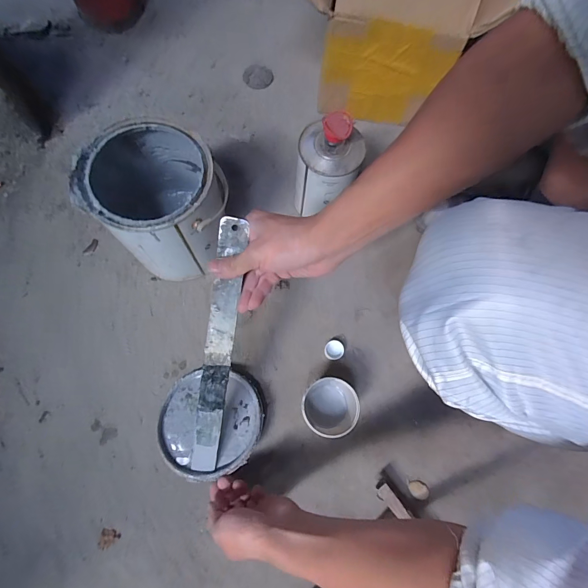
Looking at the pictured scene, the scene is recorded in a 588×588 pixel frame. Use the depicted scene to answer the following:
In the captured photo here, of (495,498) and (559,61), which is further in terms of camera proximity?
(495,498)

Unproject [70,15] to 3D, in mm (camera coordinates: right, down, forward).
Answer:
(-477, -595, 740)

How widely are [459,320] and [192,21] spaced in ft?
2.836

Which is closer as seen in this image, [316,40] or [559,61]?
[559,61]

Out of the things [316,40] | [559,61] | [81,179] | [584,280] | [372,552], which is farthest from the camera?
[316,40]

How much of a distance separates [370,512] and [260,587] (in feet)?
0.591

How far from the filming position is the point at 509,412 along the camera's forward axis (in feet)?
0.813

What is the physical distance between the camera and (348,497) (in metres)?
0.510

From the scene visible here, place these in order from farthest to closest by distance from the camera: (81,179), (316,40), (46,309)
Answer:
(316,40) → (46,309) → (81,179)

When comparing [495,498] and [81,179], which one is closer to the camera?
[81,179]

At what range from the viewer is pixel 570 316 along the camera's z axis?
20.7cm

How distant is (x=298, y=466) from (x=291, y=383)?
0.393 feet

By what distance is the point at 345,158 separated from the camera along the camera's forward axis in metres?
0.502

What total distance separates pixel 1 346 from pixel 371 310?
60.0 centimetres

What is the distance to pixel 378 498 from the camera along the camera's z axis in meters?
0.507

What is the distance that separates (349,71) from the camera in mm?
614

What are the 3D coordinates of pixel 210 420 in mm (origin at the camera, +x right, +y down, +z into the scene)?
(-107, 163, 446)

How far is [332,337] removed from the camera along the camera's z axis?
1.893ft

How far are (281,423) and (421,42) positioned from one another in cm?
63.8

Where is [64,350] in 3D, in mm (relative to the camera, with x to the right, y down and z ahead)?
(-367, 90, 555)

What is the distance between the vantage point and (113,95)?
0.696 meters

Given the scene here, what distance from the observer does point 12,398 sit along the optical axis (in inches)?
20.76

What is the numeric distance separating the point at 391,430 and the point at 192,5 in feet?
3.127
